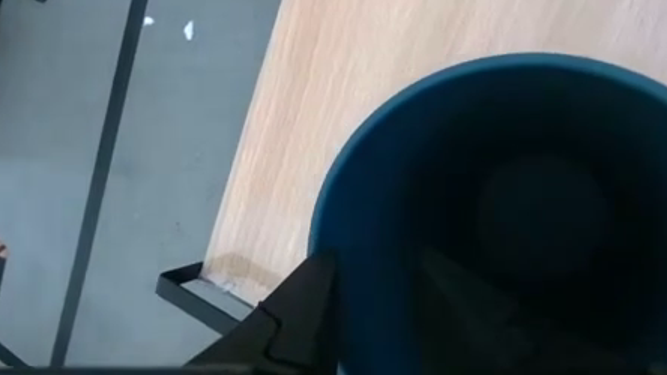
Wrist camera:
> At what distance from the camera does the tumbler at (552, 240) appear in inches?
6.9
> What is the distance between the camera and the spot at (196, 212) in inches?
57.9
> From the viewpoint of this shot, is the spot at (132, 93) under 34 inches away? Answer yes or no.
No
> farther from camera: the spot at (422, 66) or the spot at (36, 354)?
spot at (36, 354)
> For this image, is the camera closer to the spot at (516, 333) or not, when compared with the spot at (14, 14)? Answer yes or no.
Yes
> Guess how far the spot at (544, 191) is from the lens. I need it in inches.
6.8
